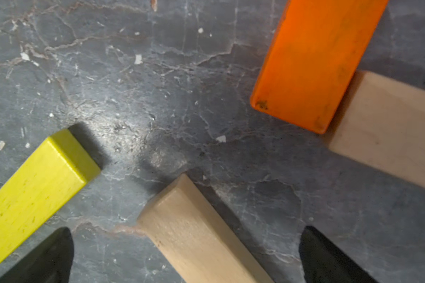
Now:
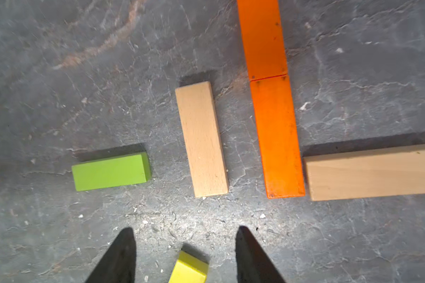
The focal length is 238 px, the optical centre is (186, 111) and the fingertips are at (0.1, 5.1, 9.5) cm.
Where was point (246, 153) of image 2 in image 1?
[251, 13]
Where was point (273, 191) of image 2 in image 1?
[268, 99]
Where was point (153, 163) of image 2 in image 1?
out of view
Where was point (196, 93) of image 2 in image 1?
out of view
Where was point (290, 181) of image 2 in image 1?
[313, 96]
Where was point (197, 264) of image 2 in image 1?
[80, 159]
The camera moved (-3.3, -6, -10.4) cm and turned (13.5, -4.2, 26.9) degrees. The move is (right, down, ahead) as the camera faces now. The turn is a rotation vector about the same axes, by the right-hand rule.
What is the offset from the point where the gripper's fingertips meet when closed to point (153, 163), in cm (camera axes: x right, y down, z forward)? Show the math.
Same point in image 1: out of view, so can't triangulate
Depth ≈ 23.1 cm
Right of the camera ≈ -3.2 cm
Down from the camera ≈ 4.7 cm
Offset = (right, down, depth) - fingertips = (-3.2, 4.7, 23.1) - (0.1, 5.1, 9.5) = (-3.3, -0.4, 13.6) cm
Between the fingers? no
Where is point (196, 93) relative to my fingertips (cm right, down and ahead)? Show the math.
Same point in image 1: out of view, so can't triangulate
Depth ≈ 20.3 cm
Right of the camera = (x - centre x) × depth / focal length = (196 - 186) × 20.3 / 238 = 0.9 cm
Down from the camera = (y - centre y) × depth / focal length = (93 - 111) × 20.3 / 238 = -1.5 cm
Offset = (right, down, depth) - fingertips = (0.9, -1.5, 20.3) - (0.1, 5.1, 9.5) = (0.8, -6.6, 10.8) cm
Between the fingers? no
